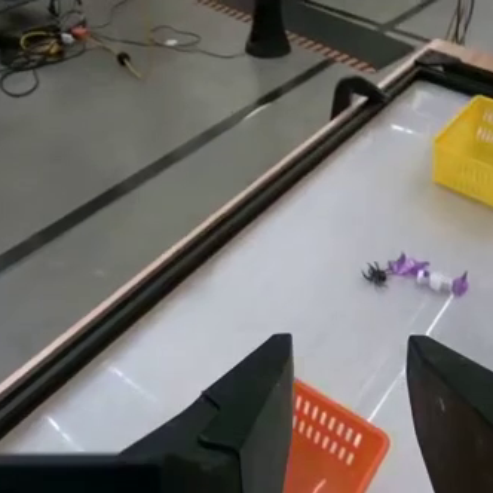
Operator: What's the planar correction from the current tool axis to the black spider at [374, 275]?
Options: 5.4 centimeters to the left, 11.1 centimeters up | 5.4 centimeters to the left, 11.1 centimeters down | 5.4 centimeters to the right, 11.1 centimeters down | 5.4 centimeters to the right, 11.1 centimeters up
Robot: 5.4 centimeters to the right, 11.1 centimeters down
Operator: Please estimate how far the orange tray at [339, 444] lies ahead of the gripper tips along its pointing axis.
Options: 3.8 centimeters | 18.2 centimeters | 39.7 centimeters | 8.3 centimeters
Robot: 18.2 centimeters
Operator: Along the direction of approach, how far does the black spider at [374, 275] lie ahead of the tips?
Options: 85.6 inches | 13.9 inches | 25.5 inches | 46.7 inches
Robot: 13.9 inches
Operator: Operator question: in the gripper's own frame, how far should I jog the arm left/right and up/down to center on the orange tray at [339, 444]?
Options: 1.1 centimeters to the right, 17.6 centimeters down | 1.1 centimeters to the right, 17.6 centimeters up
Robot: 1.1 centimeters to the right, 17.6 centimeters down
